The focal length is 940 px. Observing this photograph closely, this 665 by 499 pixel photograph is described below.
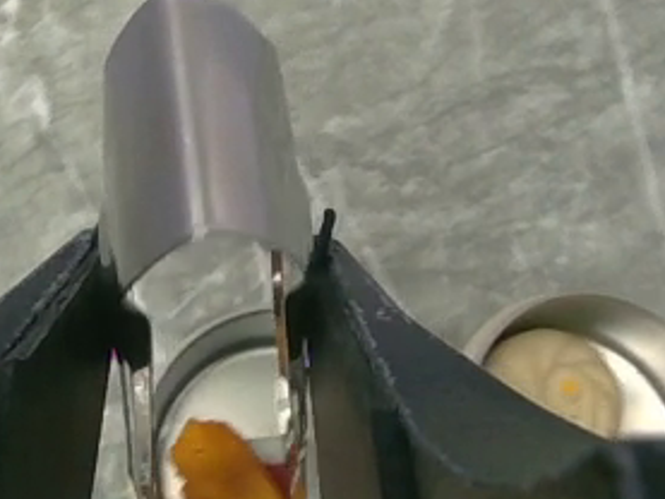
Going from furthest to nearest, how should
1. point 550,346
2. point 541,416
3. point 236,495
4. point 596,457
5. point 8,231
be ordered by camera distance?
point 8,231 → point 550,346 → point 236,495 → point 541,416 → point 596,457

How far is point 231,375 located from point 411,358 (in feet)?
0.979

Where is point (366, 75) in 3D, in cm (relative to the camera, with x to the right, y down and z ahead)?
(1.7, -8.9, 47.8)

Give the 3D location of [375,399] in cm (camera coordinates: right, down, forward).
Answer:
(0.4, 1.3, 8.7)

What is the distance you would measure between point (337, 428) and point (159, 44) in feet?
0.210

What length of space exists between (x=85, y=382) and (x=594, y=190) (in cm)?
38.8

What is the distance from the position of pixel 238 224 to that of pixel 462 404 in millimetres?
49

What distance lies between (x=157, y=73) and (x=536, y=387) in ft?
0.942

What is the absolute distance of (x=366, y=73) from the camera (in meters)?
0.478

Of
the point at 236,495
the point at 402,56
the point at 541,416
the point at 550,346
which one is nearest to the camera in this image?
the point at 541,416

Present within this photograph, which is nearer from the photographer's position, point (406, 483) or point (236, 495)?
point (406, 483)

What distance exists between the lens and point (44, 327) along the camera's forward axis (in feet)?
0.331

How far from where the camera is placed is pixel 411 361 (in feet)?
0.316

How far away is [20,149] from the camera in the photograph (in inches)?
17.38

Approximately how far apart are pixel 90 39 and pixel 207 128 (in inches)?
14.31

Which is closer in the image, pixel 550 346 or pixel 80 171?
pixel 550 346

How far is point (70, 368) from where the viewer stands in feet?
0.366

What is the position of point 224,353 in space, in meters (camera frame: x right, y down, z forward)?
(-0.044, 0.041, 0.382)

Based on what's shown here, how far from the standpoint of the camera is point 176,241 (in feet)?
0.404

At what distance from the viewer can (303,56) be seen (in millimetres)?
477

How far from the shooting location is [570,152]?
477 mm

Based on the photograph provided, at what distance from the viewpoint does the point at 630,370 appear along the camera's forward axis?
16.29 inches
